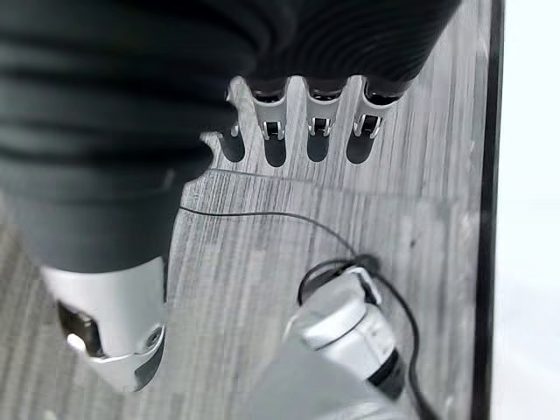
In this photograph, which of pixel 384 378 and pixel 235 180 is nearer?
pixel 384 378

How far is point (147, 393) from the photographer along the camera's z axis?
0.559m

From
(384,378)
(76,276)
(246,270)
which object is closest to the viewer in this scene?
(76,276)

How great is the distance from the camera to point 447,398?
1.615 ft

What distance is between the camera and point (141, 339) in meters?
0.081

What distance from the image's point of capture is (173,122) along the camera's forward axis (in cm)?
5.5

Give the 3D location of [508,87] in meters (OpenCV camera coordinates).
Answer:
(0.494, -0.275, 0.555)

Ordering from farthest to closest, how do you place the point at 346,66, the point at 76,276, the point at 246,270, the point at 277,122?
the point at 246,270 → the point at 277,122 → the point at 346,66 → the point at 76,276

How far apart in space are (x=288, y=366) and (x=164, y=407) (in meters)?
0.439

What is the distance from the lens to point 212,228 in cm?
60.9

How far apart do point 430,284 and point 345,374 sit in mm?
387

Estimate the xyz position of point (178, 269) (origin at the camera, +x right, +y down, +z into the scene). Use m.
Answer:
(-0.191, 0.102, 0.600)

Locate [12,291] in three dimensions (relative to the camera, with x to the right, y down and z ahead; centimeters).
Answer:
(-58.7, 15.9, 63.7)

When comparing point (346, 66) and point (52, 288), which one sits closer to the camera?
point (52, 288)

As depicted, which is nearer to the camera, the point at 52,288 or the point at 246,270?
the point at 52,288

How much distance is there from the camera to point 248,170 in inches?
24.65

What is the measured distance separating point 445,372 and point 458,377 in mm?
23

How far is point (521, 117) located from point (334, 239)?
1.337 feet

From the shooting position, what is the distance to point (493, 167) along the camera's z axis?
55.6cm

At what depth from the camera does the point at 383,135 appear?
0.608m

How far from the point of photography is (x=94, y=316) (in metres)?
0.065

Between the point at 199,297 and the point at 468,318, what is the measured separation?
0.523 m

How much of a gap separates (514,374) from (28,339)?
3.081 ft
